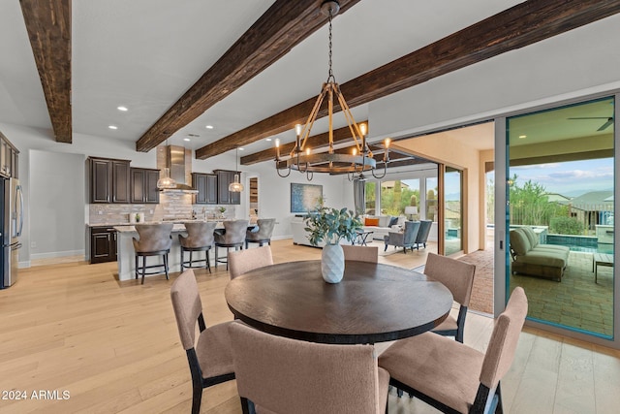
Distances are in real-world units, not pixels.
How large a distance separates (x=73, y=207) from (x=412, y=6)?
8.21 metres

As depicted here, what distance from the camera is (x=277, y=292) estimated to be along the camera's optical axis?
160 cm

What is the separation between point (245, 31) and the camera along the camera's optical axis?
95.4 inches

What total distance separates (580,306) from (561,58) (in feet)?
7.71

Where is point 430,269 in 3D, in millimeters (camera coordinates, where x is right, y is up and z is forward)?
(987, -507, 2248)

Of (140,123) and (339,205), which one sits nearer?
(140,123)

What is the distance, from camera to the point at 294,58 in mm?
2844

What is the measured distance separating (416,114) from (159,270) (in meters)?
4.94

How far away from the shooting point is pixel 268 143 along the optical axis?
23.4 feet

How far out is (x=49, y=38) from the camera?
7.37 feet

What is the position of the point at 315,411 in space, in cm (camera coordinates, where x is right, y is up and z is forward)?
(2, -62, 83)

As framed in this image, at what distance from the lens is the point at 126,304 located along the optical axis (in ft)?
11.6

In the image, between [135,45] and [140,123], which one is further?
[140,123]

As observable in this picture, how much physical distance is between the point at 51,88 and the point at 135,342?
3.11 metres

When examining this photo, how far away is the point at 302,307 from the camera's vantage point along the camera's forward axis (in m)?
1.37

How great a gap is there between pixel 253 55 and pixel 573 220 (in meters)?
3.47

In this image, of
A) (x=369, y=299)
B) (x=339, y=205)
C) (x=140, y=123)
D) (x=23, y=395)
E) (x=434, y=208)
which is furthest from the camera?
(x=339, y=205)

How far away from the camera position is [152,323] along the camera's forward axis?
3.02 metres

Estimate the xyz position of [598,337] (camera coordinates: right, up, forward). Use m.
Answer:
(2.65, -1.20, 2.52)

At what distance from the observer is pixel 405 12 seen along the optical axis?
2121 mm

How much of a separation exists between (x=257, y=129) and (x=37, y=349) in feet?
13.4

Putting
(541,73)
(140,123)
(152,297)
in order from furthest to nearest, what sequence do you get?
(140,123) > (152,297) > (541,73)

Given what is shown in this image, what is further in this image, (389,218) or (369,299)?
(389,218)
